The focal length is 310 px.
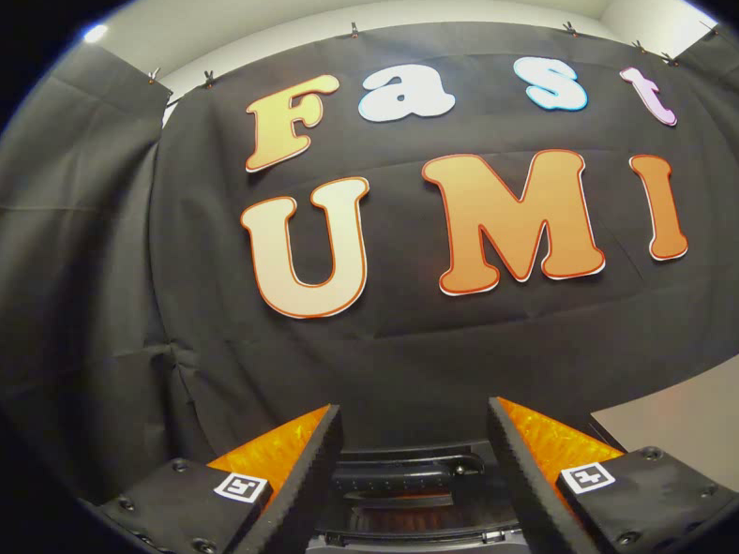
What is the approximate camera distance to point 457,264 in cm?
61.3

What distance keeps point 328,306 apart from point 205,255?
388 mm

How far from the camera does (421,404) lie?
2.079ft

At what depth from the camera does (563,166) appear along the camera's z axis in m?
0.571

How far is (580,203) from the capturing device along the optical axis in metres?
0.557

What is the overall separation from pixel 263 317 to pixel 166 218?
451 millimetres

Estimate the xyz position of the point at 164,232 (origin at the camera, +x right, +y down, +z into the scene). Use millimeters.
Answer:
(-591, -148, 730)

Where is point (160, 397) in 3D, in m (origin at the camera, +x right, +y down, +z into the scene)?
(-0.535, 0.331, 0.577)

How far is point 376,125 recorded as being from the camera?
0.689 m

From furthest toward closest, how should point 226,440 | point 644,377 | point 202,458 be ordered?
point 226,440
point 202,458
point 644,377

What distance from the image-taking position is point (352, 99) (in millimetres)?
719

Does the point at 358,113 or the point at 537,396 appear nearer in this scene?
the point at 537,396

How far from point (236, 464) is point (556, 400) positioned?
2.362ft

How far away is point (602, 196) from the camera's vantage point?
1.810ft

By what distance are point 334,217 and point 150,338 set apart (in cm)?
58.2

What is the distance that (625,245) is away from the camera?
21.06 inches

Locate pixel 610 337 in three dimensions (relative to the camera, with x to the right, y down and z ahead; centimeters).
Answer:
(54.8, 16.1, 53.7)

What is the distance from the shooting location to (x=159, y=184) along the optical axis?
2.480ft

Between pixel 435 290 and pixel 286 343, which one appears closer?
pixel 435 290

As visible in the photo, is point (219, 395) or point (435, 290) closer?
point (435, 290)

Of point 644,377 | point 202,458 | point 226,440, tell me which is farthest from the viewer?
point 226,440

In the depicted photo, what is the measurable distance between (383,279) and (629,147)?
790mm

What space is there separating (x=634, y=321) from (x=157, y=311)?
3.929 ft
